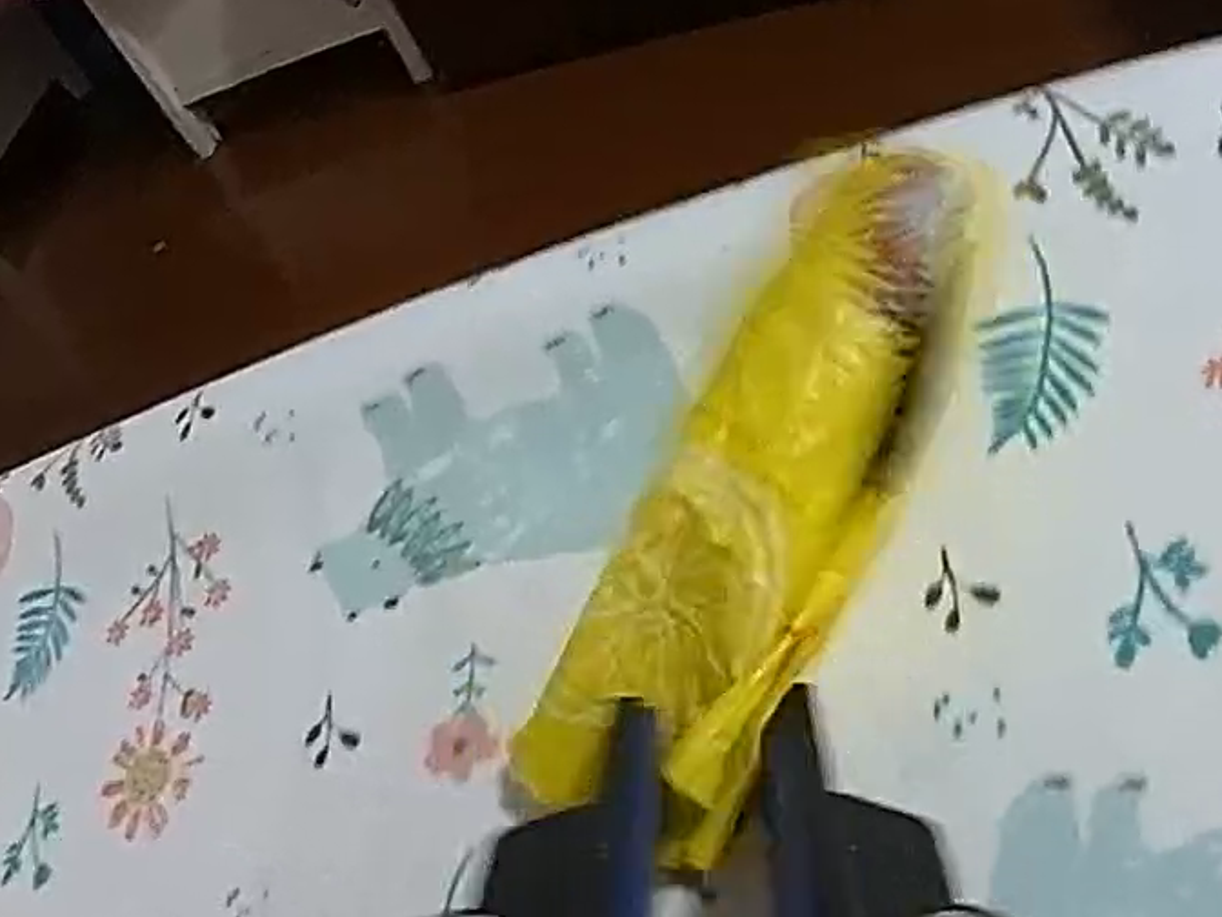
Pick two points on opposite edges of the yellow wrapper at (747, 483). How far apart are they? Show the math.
Actual size ≈ 2.8 cm
Edges: (674, 447), (876, 548)
Size in the image = sqrt((876 - 674)^2 + (548 - 447)^2) = 226 px
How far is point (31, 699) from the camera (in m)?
0.178
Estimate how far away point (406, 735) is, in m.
0.150
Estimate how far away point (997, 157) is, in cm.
16.4
